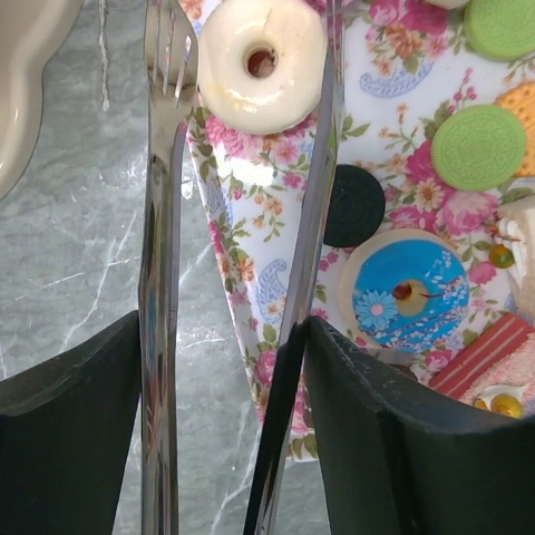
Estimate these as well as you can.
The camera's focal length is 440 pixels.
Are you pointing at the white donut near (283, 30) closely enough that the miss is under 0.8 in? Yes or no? No.
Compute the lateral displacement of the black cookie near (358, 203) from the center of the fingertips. Right by 6.7 cm.
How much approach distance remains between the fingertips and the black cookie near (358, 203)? About 10.0 cm.
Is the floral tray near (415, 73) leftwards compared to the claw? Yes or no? No.
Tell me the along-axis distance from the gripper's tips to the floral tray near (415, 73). About 15.3 cm.
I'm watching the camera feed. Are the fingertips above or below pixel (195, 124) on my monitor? Below.
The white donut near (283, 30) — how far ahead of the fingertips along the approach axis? About 14.0 cm.
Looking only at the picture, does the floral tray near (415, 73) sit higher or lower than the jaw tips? Higher.
